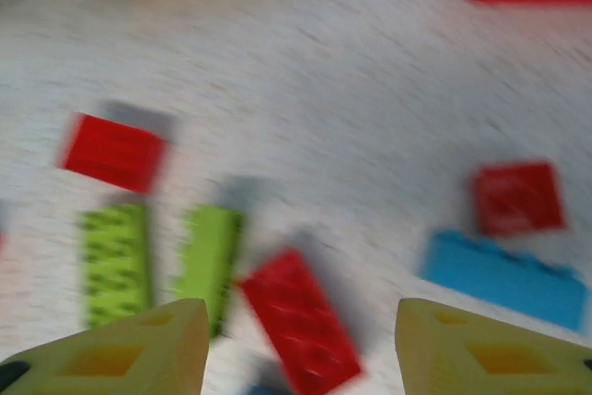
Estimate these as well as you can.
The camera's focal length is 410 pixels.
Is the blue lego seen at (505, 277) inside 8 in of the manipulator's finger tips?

yep

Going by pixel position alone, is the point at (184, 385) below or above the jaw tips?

The point at (184, 385) appears below the jaw tips in the photo.

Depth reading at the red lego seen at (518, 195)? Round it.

The red lego seen at (518, 195) sits about 7 in away.

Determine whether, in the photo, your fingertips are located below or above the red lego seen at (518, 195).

In the photo, the fingertips are below the red lego seen at (518, 195).

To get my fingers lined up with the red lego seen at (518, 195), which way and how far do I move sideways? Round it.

Estimate: 4 in to the right.

